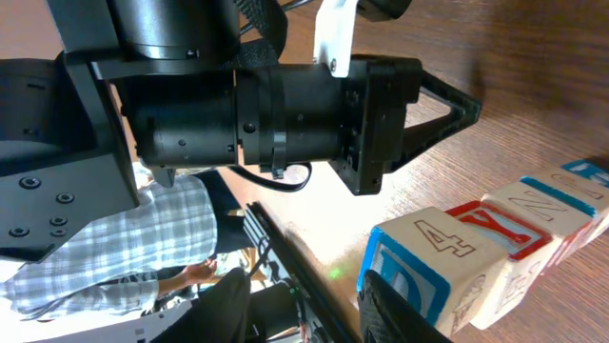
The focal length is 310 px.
**Question:** Less than 20 cm between the lens and the spot at column 360, row 190?
**Answer:** Yes.

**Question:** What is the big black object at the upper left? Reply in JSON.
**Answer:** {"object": "robotic gripper"}

**Question:** Is the spot at column 541, row 111 more than 40 cm from where the picture was taken?
**Answer:** No.

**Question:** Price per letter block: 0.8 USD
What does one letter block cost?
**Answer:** One letter block costs 0.8 USD.

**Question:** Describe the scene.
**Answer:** A black robotic gripper hangs over a brown wood-grain tabletop, near a row of pale letter blocks with coloured edges. At the lower left, part of a person in a checked shirt is visible.

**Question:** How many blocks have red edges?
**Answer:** Just one.

**Question:** What's the depth to the blocks at column 446, row 252? Measure in centimeters.
**Answer:** Approximately 9.2 cm.

